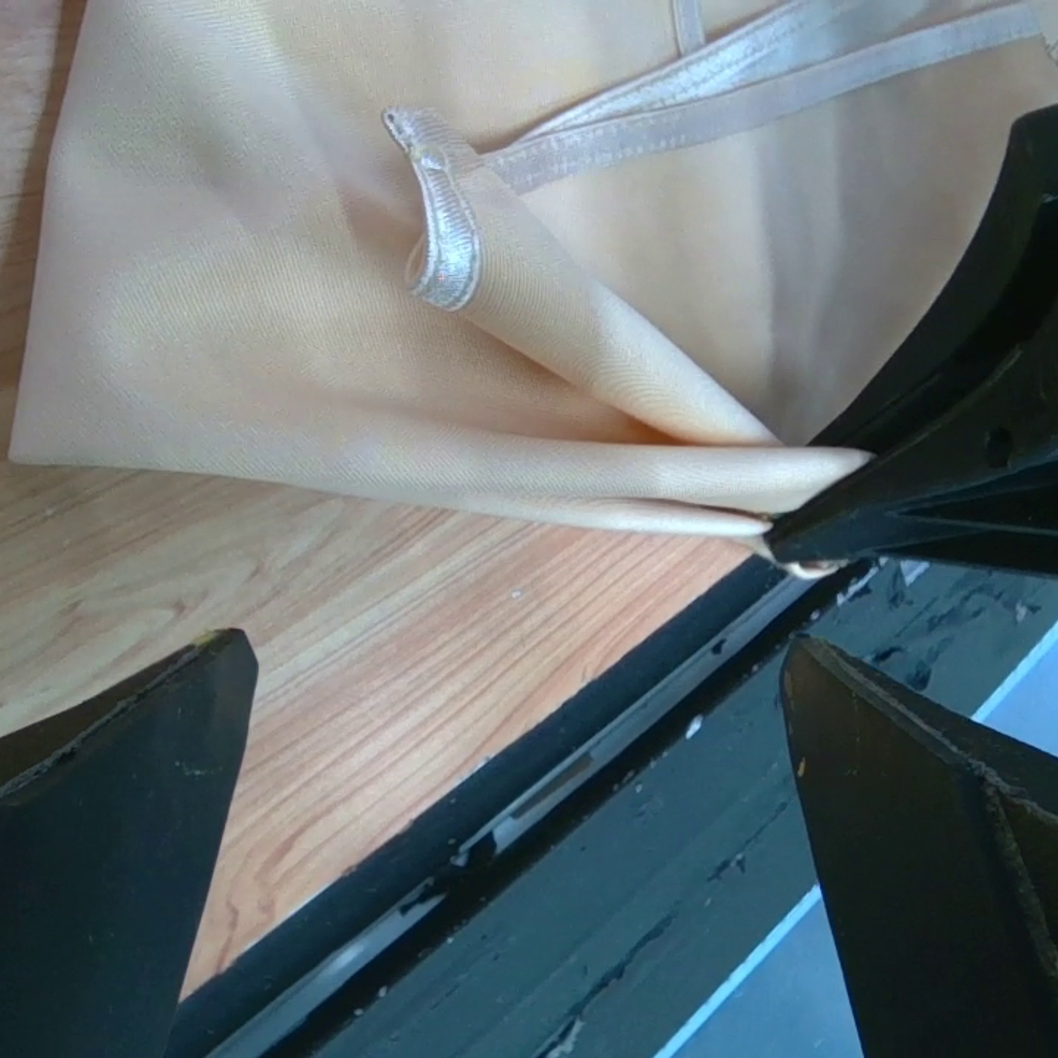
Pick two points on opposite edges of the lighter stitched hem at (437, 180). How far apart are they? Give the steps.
Physical span ≈ 3.5 cm
Endpoints: (426, 110), (459, 309)
Apparent span = sqrt((459 - 426)^2 + (309 - 110)^2) = 202 px
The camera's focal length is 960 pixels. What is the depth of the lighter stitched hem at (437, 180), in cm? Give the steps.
Depth = focal length * physical span / apparent span = 960 * 3.5 / 202 = 16.6 cm
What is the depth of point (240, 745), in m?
0.143
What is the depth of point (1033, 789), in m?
0.085
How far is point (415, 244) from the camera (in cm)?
17.3
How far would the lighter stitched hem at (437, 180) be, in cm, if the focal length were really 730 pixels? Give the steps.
Depth = focal length * physical span / apparent span = 730 * 3.5 / 202 = 12.6 cm
